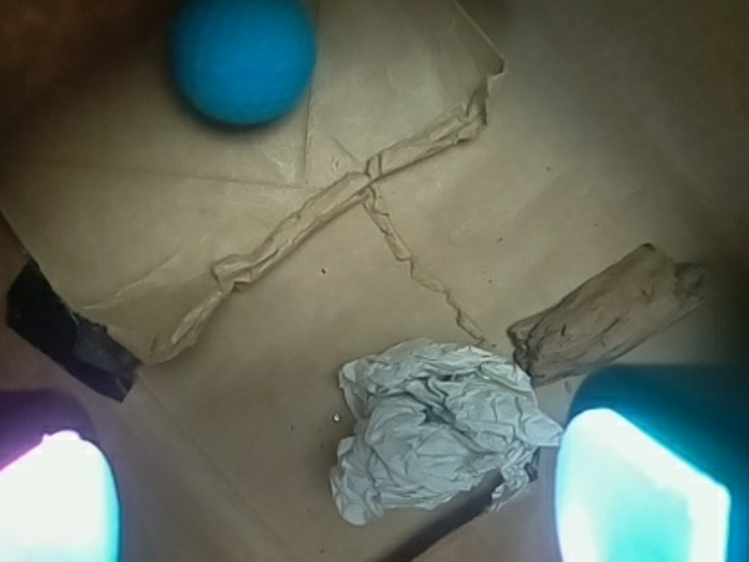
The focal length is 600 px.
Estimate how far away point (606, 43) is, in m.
0.170
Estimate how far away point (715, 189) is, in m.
0.173
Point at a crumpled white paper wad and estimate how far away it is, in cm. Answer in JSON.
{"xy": [435, 426], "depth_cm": 15.8}
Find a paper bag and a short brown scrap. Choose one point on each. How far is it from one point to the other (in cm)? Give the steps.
Paper bag: pixel (654, 103), depth ≈ 17.1 cm
Short brown scrap: pixel (604, 311), depth ≈ 18.3 cm
Difference across the image ≈ 6.4 cm
Depth difference = 18.3 - 17.1 = 1.2 cm
Straight-line distance = √(difference across the image² + depth difference²) = √(6.4² + 1.2²) = 6.5 cm
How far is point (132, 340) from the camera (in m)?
0.183
